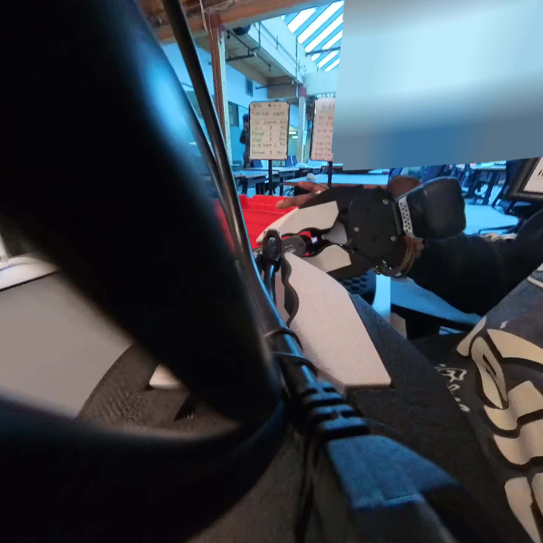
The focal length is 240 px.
Q1. What's the depth to the switch at x=294, y=246? Reply in plain English.
A1. Roughly 22.7cm.

Q2. Taking depth into account, what's the distance between the grey table at x=36, y=327 and the red bin at x=259, y=214? Reply in plain English.
A2. ~35.3cm

Q3. Which object has the greater depth, point x=22, y=245 or point x=407, y=207? Reply in plain English.
A3. Farther: point x=22, y=245

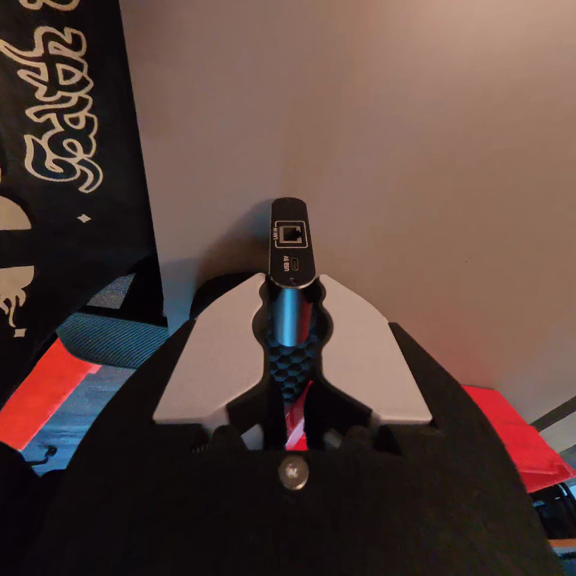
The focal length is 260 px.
Q4. What's the depth to the empty network socket at x=292, y=234? Reply in plain English.
A4. Roughly 14.1cm.

Q5. Taking depth into account, what's the distance between the empty network socket at x=292, y=234 and point x=207, y=218? Reply in plain English.
A5. ~7.2cm

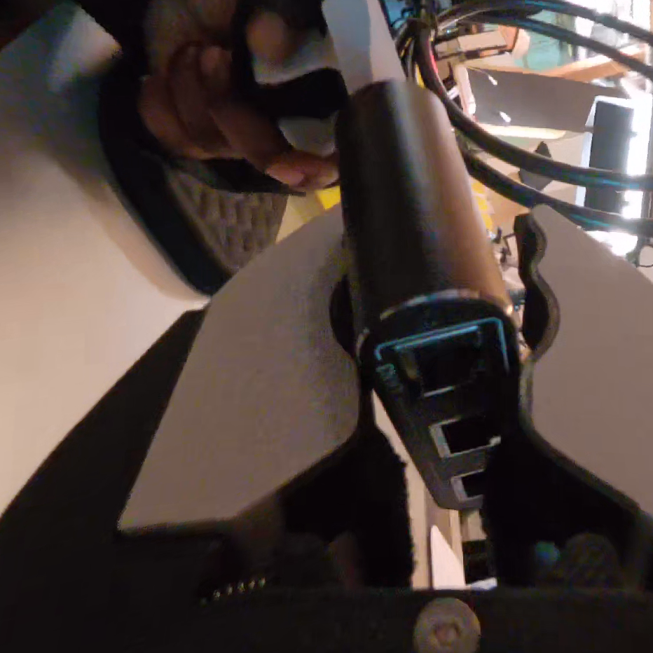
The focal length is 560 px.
Q6. What's the depth to the switch at x=414, y=214? Reply in plain English.
A6. Roughly 9.5cm.

Q7. Taking depth into account, what's the distance between point x=471, y=488 and the switch at x=414, y=214? Reply in plain English.
A7. ~5.8cm

